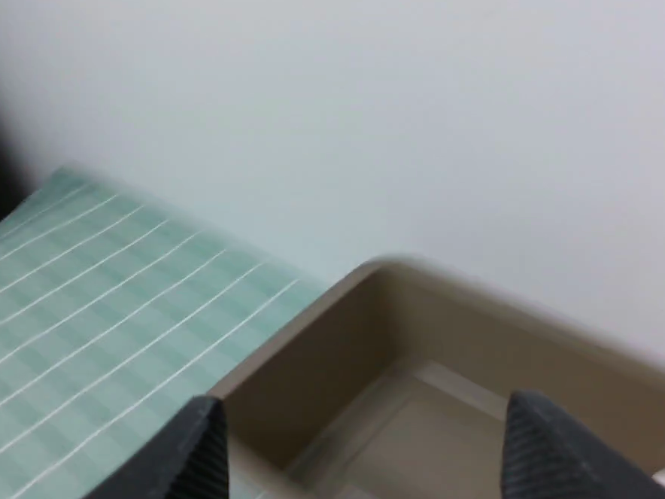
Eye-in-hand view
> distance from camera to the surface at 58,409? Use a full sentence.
Measured from the camera, the surface at 58,409 is 57.4cm away.
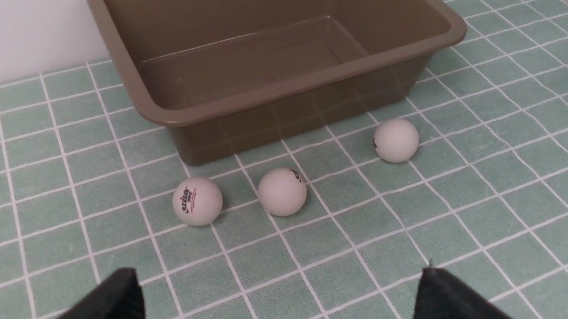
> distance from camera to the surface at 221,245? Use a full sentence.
Measured from the camera, the surface at 221,245 is 43.0cm away.
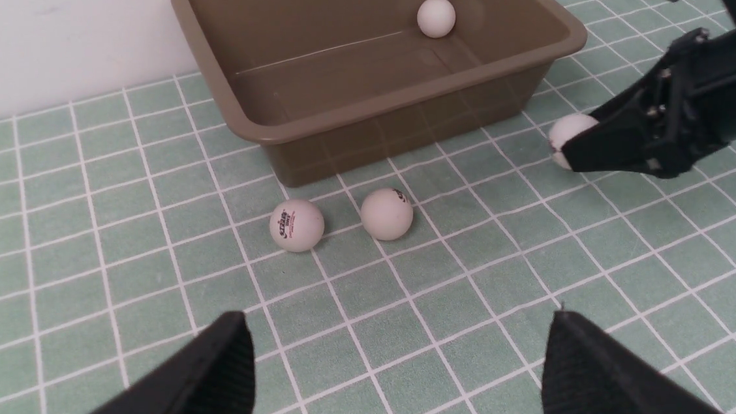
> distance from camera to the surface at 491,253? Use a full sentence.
Measured from the camera, the surface at 491,253 is 44.6cm away.
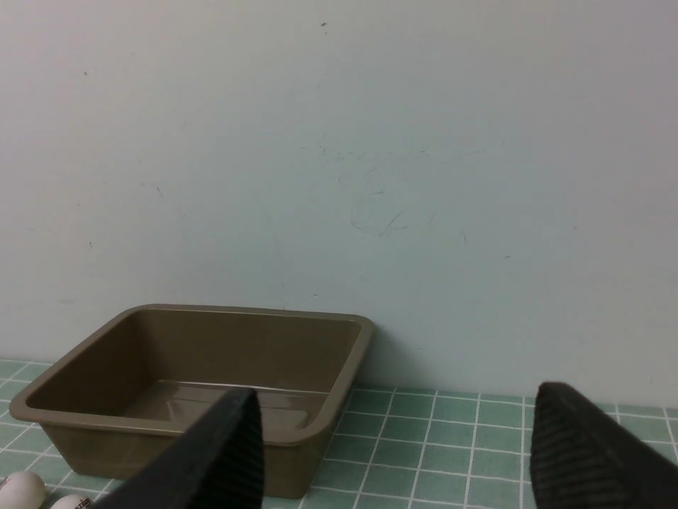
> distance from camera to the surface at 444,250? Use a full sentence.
Measured from the camera, the surface at 444,250 is 65.6cm away.
